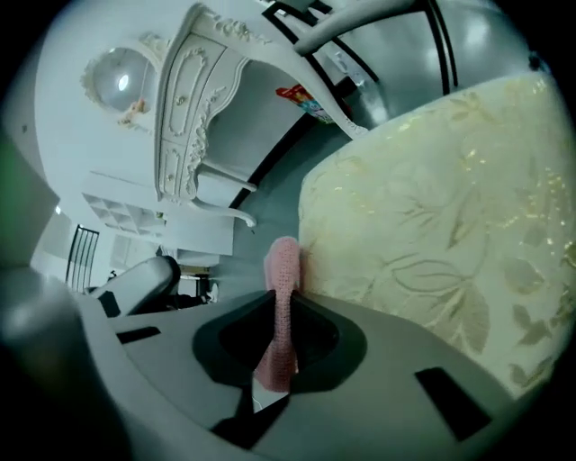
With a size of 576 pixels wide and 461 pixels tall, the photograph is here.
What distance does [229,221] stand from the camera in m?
1.592

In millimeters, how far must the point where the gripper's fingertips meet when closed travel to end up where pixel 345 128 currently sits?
612

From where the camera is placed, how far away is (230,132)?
801 mm

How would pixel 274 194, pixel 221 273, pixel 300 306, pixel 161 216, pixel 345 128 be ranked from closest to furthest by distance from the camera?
1. pixel 300 306
2. pixel 345 128
3. pixel 274 194
4. pixel 161 216
5. pixel 221 273

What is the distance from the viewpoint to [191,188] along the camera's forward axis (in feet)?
2.178

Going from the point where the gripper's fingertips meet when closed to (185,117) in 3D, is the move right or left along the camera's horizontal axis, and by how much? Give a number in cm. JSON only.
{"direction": "left", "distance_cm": 34.7}

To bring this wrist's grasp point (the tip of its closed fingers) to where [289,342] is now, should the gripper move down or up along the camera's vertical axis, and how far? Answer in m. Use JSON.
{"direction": "down", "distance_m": 0.037}

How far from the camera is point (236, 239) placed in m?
1.458

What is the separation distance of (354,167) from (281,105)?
36.13 inches

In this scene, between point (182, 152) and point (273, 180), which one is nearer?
point (182, 152)

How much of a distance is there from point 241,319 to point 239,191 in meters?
1.455

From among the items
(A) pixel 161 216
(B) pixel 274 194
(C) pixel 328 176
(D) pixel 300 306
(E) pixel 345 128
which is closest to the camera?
(D) pixel 300 306

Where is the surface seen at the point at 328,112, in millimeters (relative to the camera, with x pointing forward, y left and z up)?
(403, -162, 412)

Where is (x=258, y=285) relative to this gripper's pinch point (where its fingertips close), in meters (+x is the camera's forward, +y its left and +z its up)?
(0.852, 0.189, -0.402)

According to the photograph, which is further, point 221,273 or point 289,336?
point 221,273

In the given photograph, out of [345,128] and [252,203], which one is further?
[252,203]

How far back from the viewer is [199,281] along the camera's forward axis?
228.0 cm

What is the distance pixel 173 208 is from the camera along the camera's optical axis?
121.0 centimetres

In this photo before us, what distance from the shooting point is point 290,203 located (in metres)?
0.837

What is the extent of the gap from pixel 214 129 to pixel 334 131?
0.770 m

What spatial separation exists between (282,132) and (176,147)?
0.687 meters

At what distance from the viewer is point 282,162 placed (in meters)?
1.007

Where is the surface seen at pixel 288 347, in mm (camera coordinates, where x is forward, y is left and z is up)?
(84, -3, -94)

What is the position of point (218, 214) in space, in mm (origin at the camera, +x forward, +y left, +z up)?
(951, 496, 78)

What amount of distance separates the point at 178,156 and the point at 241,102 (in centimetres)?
49.8

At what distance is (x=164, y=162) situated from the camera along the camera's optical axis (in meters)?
0.485

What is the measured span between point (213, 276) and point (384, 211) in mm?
2373
